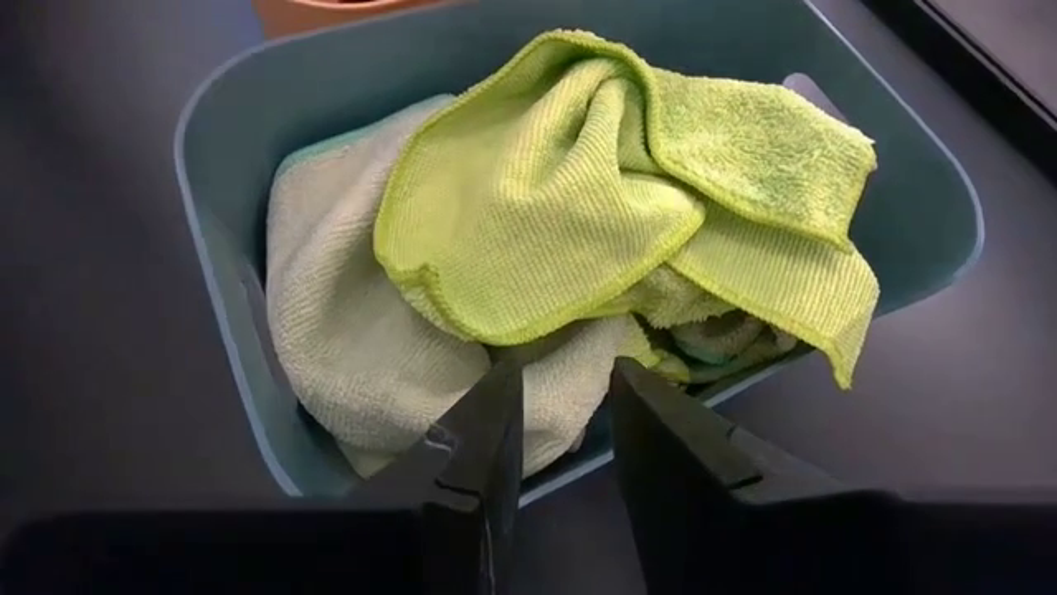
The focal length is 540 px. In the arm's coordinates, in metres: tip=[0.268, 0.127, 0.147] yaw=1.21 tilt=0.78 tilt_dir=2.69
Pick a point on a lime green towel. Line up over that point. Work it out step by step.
Lime green towel: at (577, 197)
Going straight down, the gripper lands at: (534, 450)
Offset right in the picture ≈ 0.007 m
Offset up in the picture ≈ 0.066 m
Picture right, in the arm's axes = (cos(yaw), sin(yaw)) = (cos(1.21), sin(1.21)) = (0.353, 0.936)
Picture up, in the arm's axes = (-sin(yaw), cos(yaw)) = (-0.936, 0.353)
Move = offset right * picture right + offset up * picture up = 0.007 * (0.353, 0.936) + 0.066 * (-0.936, 0.353) = (-0.059, 0.030) m
New position = tip + move = (0.268, 0.127) + (-0.059, 0.030) = (0.209, 0.157) m
Length of the move = sqrt((-0.059)^2 + 0.030^2) = 0.066 m
Already lined up (within 0.02 m)? 0.066 >= 0.02, so no
